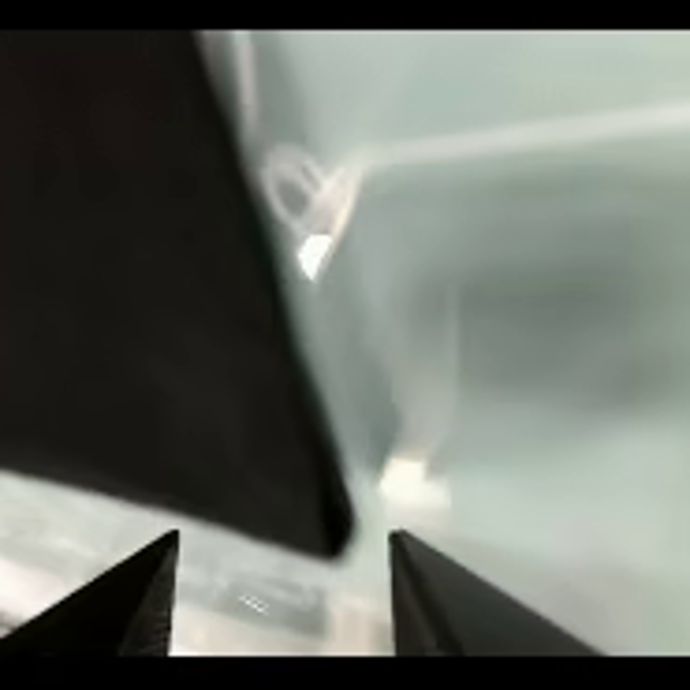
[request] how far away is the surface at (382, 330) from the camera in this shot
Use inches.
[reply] 6.5 inches or so.
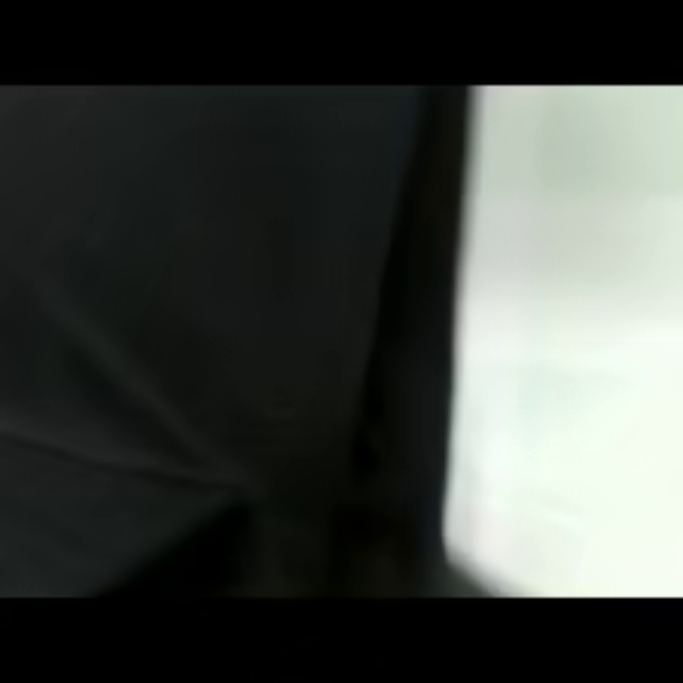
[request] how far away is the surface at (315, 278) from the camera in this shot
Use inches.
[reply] 8.6 inches or so.
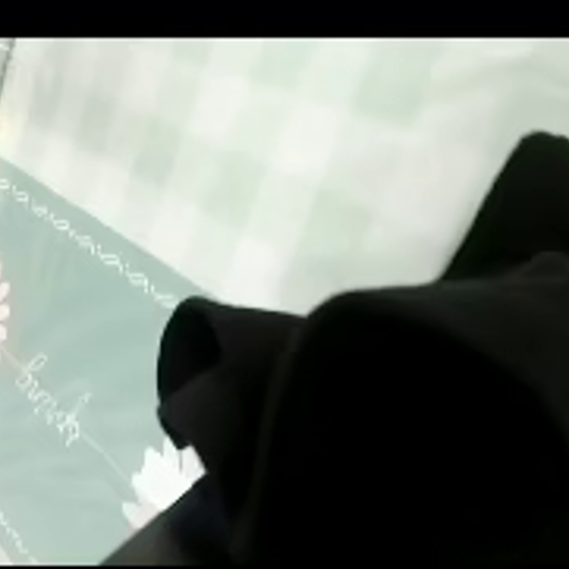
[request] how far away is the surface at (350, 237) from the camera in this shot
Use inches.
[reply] 14.2 inches or so.
